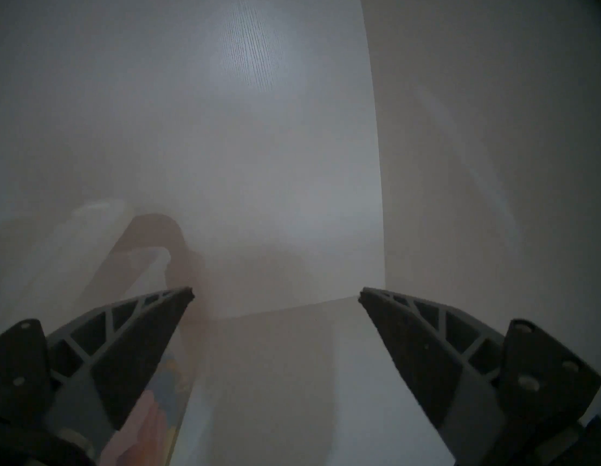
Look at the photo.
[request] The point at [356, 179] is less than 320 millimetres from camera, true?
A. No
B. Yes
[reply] A.
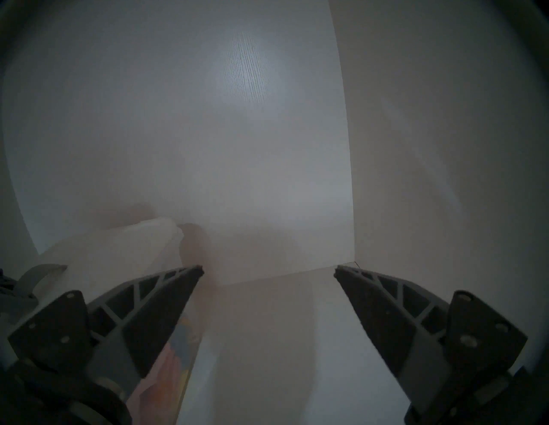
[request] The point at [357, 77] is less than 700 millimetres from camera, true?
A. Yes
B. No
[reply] A.
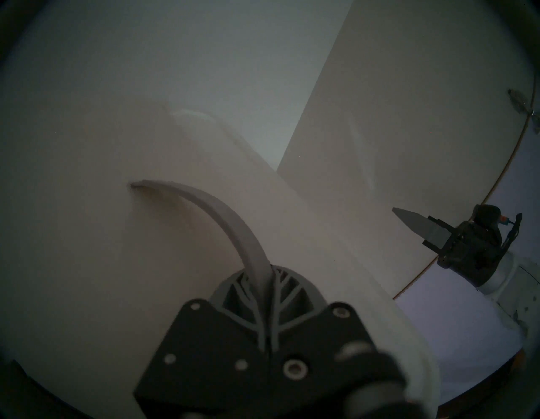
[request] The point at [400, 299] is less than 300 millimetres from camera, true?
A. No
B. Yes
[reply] A.
